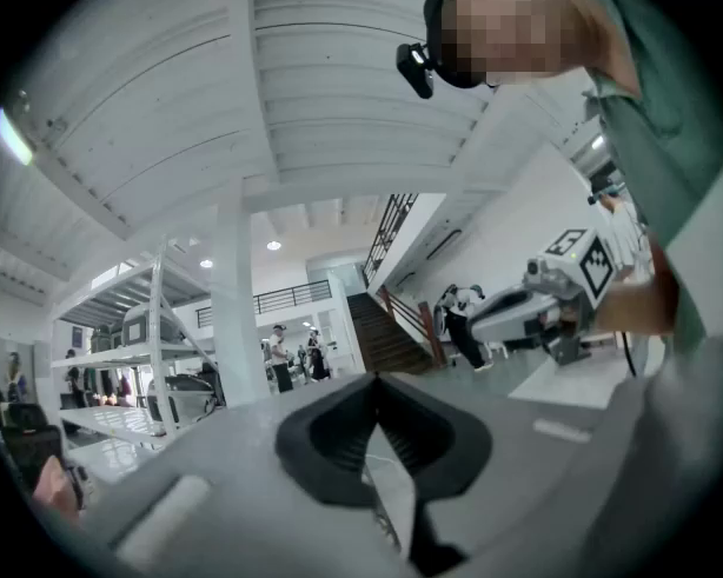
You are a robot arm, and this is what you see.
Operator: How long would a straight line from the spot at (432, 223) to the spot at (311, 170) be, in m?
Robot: 1.95 m
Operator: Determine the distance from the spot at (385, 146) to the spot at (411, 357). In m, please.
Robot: 3.46 m
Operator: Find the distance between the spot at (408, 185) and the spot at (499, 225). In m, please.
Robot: 1.92 m
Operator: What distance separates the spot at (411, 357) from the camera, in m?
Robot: 3.38 m
